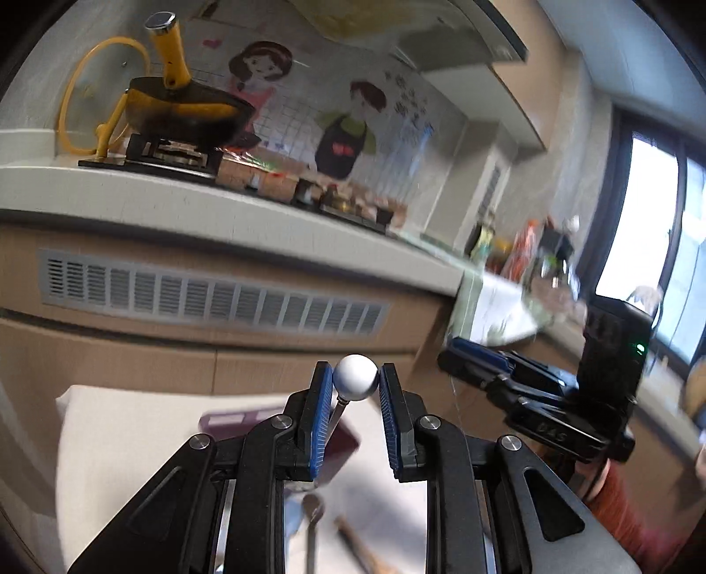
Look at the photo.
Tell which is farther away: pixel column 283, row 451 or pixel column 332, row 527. Pixel column 332, row 527.
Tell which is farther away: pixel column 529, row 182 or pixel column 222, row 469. Pixel column 529, row 182.
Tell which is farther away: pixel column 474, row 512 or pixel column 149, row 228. Pixel column 149, row 228.
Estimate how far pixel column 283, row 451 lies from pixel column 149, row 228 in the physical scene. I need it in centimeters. 28.3 cm.
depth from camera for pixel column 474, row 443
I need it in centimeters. 7.1 cm.
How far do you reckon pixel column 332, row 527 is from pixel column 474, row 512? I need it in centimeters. 34.8 cm.
